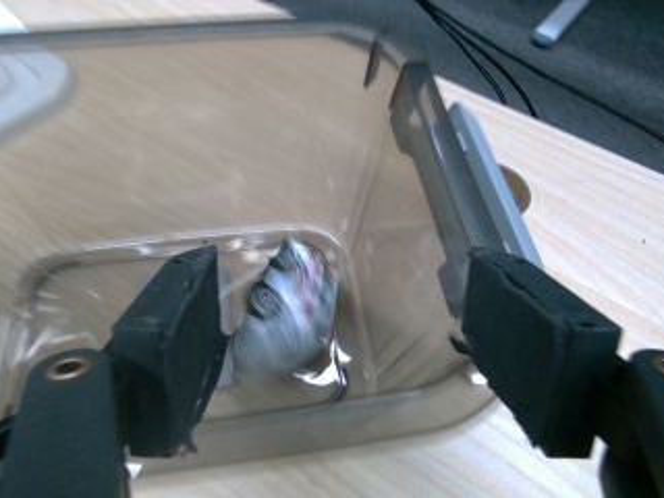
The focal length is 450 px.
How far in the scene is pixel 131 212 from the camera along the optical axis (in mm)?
269

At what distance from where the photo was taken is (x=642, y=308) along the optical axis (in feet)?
0.90

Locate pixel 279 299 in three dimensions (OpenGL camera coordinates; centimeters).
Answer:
(-2.5, -2.4, -21.0)

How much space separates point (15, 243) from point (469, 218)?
268 mm

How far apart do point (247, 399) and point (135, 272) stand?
101mm

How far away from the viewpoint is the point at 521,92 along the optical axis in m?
1.33

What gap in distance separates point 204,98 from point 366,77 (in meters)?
0.07

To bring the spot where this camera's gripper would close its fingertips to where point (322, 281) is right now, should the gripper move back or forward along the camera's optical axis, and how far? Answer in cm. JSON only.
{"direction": "forward", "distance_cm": 11.3}

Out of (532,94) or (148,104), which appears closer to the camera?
(148,104)

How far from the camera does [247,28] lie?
18.3cm

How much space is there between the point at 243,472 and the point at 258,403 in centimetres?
3.2

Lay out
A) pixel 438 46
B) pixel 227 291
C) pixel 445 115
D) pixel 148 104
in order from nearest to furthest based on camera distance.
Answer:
pixel 445 115, pixel 148 104, pixel 227 291, pixel 438 46

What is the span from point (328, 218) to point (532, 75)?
1.34 m

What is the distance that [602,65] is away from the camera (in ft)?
4.67

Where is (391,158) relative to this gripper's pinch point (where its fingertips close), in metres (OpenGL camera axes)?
(0.024, 0.047, -0.090)

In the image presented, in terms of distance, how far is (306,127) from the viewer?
0.23 metres

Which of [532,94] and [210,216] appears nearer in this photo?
[210,216]

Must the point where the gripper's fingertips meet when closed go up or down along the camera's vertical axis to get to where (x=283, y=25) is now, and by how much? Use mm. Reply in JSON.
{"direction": "up", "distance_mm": 98}

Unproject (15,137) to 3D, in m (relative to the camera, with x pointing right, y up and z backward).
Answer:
(-0.151, 0.053, -0.204)

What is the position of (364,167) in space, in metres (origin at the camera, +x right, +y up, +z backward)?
(0.016, 0.042, -0.235)

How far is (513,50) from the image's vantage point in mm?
1435

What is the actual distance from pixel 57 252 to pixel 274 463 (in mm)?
179

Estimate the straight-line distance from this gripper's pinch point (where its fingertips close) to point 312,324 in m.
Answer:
0.11

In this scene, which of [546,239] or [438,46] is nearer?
[546,239]

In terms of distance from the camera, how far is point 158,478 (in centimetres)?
20.7

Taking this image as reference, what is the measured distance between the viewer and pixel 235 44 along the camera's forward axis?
185mm

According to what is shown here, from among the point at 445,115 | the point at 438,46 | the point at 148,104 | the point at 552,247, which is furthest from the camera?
the point at 438,46
